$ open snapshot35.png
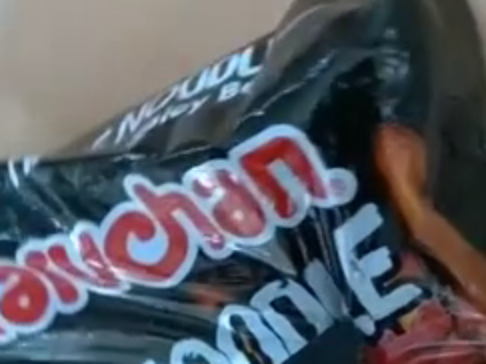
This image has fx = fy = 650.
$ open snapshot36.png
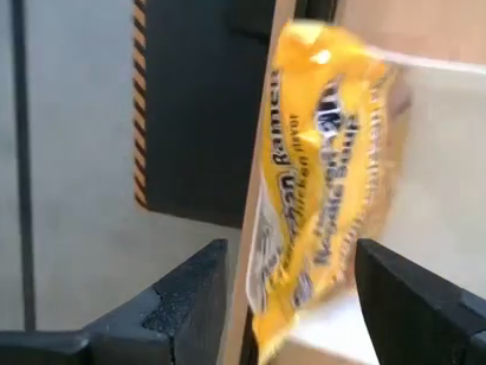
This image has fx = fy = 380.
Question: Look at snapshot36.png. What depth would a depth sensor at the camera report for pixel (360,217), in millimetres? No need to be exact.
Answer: Close to 180 millimetres.

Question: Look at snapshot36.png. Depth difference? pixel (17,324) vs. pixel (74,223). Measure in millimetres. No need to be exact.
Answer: That's about 210 millimetres.

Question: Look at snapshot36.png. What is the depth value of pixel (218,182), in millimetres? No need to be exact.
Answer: The depth is 1138 millimetres.

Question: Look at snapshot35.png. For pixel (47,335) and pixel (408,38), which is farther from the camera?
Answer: Pixel (47,335) is deeper.

